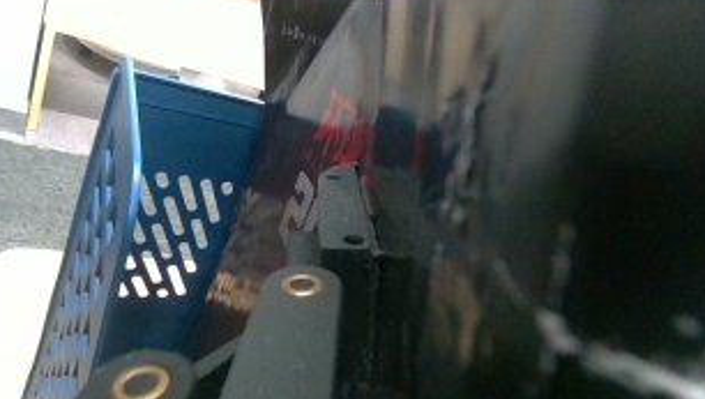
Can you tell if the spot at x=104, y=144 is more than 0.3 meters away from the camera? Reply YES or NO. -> NO
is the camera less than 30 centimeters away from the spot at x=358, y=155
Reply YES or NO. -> YES
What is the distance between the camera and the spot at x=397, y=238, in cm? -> roughly 9.1 centimeters
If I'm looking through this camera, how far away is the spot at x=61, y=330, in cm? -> roughly 21.2 centimeters
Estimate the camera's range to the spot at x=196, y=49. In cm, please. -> roughly 149.3 centimeters
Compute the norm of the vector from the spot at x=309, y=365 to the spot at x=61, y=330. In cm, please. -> roughly 20.0 centimeters
